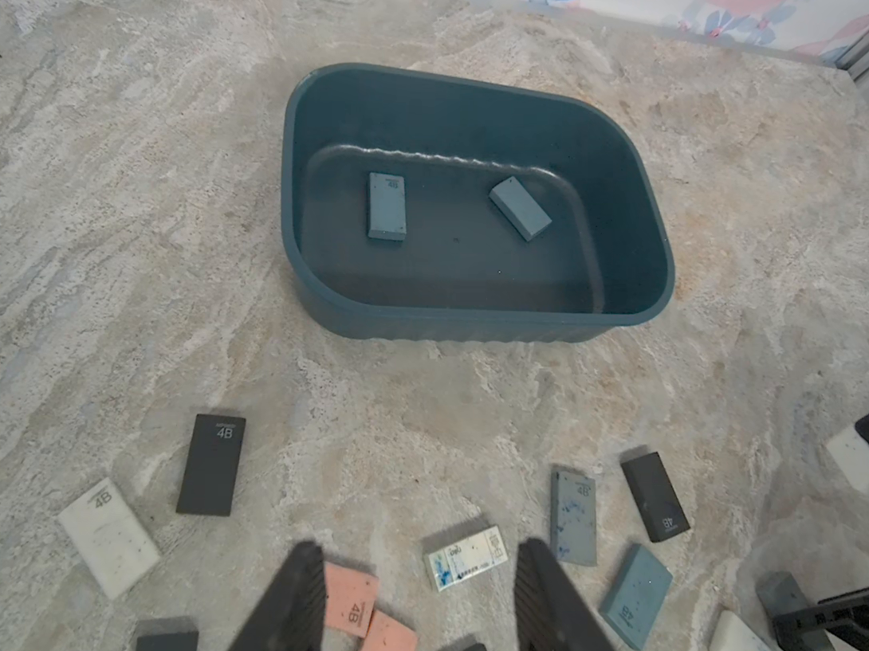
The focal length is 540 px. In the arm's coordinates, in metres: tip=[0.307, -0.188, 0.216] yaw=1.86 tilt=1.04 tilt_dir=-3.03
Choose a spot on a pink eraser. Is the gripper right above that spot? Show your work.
Pink eraser: pixel (351, 588)
Spot straight below the gripper: (305, 588)
Gap right in the image ≈ 0.021 m
Gap up in the image ≈ 0.000 m
Image right, in the arm's axes = (cos(yaw), sin(yaw)) = (cos(1.86), sin(1.86)) = (-0.285, 0.958)
Image up, in the arm's axes = (-sin(yaw), cos(yaw)) = (-0.958, -0.285)
Move = gap right · image right + gap up · image up = 0.021 · (-0.285, 0.958) + 0.000 · (-0.958, -0.285) = (-0.006, 0.020) m
New position = tip + move = (0.307, -0.188) + (-0.006, 0.020) = (0.301, -0.168) m
Length of the move = √((-0.006)² + 0.020²) = 0.021 m
Lined up (within 0.02 m)? 0.021 ≥ 0.02, so no
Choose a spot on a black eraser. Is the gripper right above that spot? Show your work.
Black eraser: pixel (208, 481)
Spot straight below the gripper: (305, 588)
Gap right in the image ≈ -0.053 m
Gap up in the image ≈ 0.042 m
Image right, in the arm's axes = (cos(yaw), sin(yaw)) = (cos(1.86), sin(1.86)) = (-0.285, 0.958)
Image up, in the arm's axes = (-sin(yaw), cos(yaw)) = (-0.958, -0.285)
Move = gap right · image right + gap up · image up = -0.053 · (-0.285, 0.958) + 0.042 · (-0.958, -0.285) = (-0.025, -0.063) m
New position = tip + move = (0.307, -0.188) + (-0.025, -0.063) = (0.282, -0.251) m
Length of the move = √((-0.025)² + (-0.063)²) = 0.068 m
Lined up (within 0.02 m)? 0.068 ≥ 0.02, so no
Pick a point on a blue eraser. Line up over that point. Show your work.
Blue eraser: pixel (527, 216)
Spot straight below the gripper: (305, 588)
Gap right in the image ≈ 0.133 m
Gap up in the image ≈ 0.220 m
Image right, in the arm's axes = (cos(yaw), sin(yaw)) = (cos(1.86), sin(1.86)) = (-0.285, 0.958)
Image up, in the arm's axes = (-sin(yaw), cos(yaw)) = (-0.958, -0.285)
Move = gap right · image right + gap up · image up = 0.133 · (-0.285, 0.958) + 0.220 · (-0.958, -0.285) = (-0.249, 0.065) m
New position = tip + move = (0.307, -0.188) + (-0.249, 0.065) = (0.058, -0.123) m
Length of the move = √((-0.249)² + 0.065²) = 0.257 m
Lined up to begin with (within 0.02 m)? 0.257 ≥ 0.02, so no
